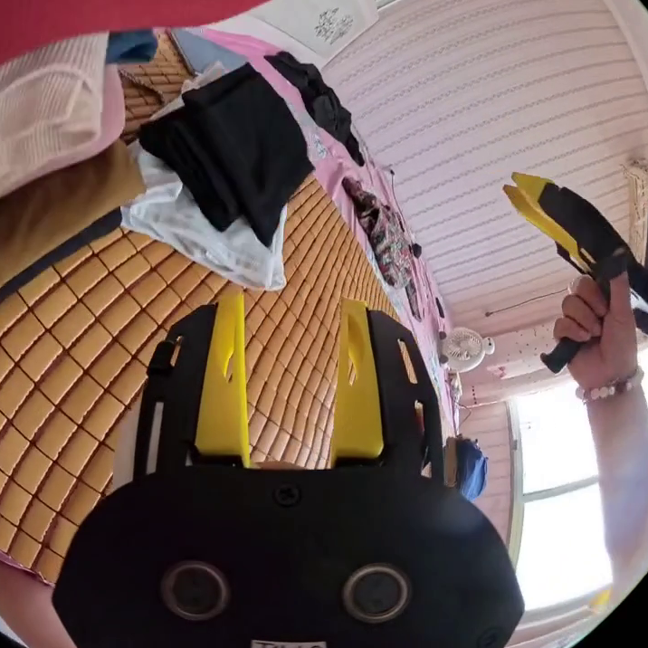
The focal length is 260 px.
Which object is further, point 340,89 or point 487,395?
point 487,395

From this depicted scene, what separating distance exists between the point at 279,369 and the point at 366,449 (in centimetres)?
26.4

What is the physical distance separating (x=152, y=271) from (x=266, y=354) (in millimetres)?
163

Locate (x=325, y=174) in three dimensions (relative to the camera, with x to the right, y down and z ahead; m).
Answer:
(0.010, -0.407, 0.620)

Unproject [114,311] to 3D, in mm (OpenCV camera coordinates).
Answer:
(-174, -5, 167)

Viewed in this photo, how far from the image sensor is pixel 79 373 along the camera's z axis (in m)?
0.135

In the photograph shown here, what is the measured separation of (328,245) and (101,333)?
43.8 cm

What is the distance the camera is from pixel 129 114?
181 mm

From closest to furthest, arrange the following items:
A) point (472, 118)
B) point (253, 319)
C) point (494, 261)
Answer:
point (253, 319), point (472, 118), point (494, 261)

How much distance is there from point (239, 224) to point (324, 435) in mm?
309

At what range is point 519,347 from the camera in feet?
5.883

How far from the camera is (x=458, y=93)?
0.934 meters

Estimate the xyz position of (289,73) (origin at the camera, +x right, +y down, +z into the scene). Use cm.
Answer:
(-10.0, -86.7, 60.7)

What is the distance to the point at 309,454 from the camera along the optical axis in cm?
32.2

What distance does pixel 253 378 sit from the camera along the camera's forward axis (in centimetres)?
28.0

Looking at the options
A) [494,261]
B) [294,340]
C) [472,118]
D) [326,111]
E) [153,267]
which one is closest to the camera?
[153,267]

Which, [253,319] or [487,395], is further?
[487,395]

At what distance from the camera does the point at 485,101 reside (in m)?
0.911

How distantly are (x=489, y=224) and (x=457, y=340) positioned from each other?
867 mm

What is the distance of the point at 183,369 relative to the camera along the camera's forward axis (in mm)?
76

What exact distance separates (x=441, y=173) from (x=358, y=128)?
57.8cm

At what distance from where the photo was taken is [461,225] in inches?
59.66

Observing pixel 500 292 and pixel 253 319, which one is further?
pixel 500 292
